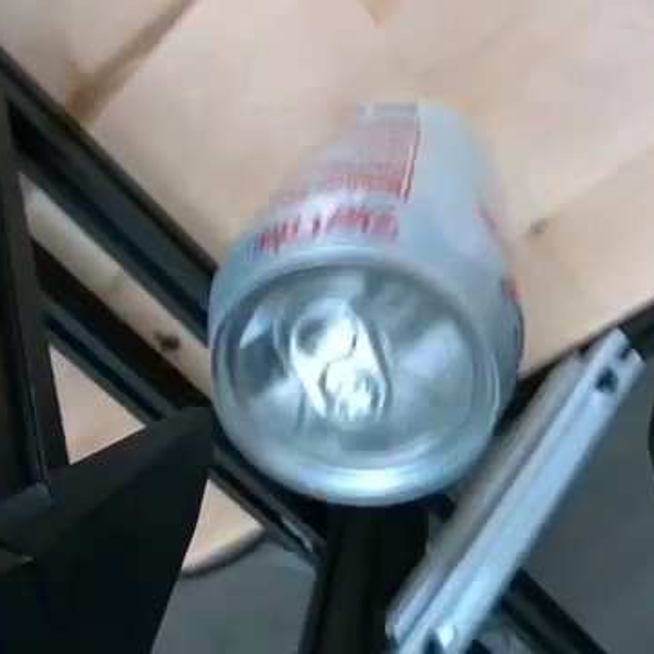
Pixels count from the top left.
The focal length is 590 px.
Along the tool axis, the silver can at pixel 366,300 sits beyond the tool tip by 0.3 in.
